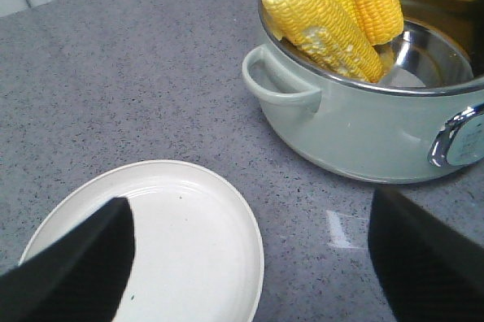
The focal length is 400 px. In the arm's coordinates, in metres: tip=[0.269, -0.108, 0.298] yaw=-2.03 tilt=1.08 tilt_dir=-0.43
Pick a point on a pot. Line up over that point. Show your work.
Pot: at (375, 132)
Where the gripper would land: below the image
Error right in the image ≈ 0.092 m
Error up in the image ≈ 0.136 m
Image right, in the arm's axes = (cos(yaw), sin(yaw)) = (cos(-2.03), sin(-2.03)) = (-0.443, -0.896)
Image up, in the arm's axes = (-sin(yaw), cos(yaw)) = (0.896, -0.443)
Move = error right × image right + error up × image up = 0.092 × (-0.443, -0.896) + 0.136 × (0.896, -0.443) = (0.081, -0.143) m
Goal = tip + move = (0.269, -0.108) + (0.081, -0.143) = (0.350, -0.251) m
Length of the move = √(0.081² + (-0.143)²) = 0.164 m
Lined up already (within 0.02 m)? 0.164 ≥ 0.02, so no
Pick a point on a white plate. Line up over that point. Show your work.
White plate: at (196, 277)
Where the gripper would land: below the image
Error right in the image ≈ -0.053 m
Error up in the image ≈ 0.057 m
Image right, in the arm's axes = (cos(yaw), sin(yaw)) = (cos(-2.03), sin(-2.03)) = (-0.443, -0.896)
Image up, in the arm's axes = (-sin(yaw), cos(yaw)) = (0.896, -0.443)
Move = error right × image right + error up × image up = -0.053 × (-0.443, -0.896) + 0.057 × (0.896, -0.443) = (0.075, 0.022) m
Goal = tip + move = (0.269, -0.108) + (0.075, 0.022) = (0.344, -0.086) m
Length of the move = √(0.075² + 0.022²) = 0.078 m
Lined up already (within 0.02 m)? 0.078 ≥ 0.02, so no
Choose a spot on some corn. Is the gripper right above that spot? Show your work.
Corn: at (313, 21)
Where the gripper would land: below the image
Error right in the image ≈ 0.046 m
Error up in the image ≈ 0.198 m
Image right, in the arm's axes = (cos(yaw), sin(yaw)) = (cos(-2.03), sin(-2.03)) = (-0.443, -0.896)
Image up, in the arm's axes = (-sin(yaw), cos(yaw)) = (0.896, -0.443)
Move = error right × image right + error up × image up = 0.046 × (-0.443, -0.896) + 0.198 × (0.896, -0.443) = (0.157, -0.129) m
Goal = tip + move = (0.269, -0.108) + (0.157, -0.129) = (0.426, -0.237) m
Length of the move = √(0.157² + (-0.129)²) = 0.203 m
Lined up (within 0.02 m)? 0.203 ≥ 0.02, so no
